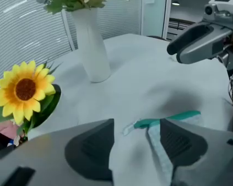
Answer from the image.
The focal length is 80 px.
Q: Estimate the camera's range to the teal zip at (x=188, y=115). (Unit: millimeters) Reply in plain English.
A: Depth: 149 mm.
Q: Estimate the camera's range to the pouch fabric at (x=156, y=137). (Unit: millimeters) Reply in plain English.
A: Depth: 149 mm.
Q: Estimate the camera's range to the spot at pixel (x=175, y=109). (Unit: millimeters) Reply in plain English.
A: Depth: 188 mm.
